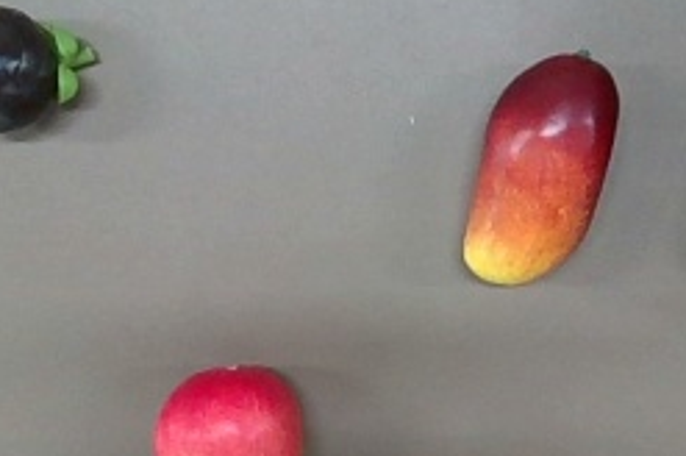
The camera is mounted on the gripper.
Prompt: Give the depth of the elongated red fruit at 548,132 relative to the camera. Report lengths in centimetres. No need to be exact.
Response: ~52 cm.

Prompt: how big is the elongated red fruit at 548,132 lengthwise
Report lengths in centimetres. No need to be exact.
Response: ~12 cm.

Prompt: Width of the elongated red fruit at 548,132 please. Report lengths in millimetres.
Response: ~60 mm.

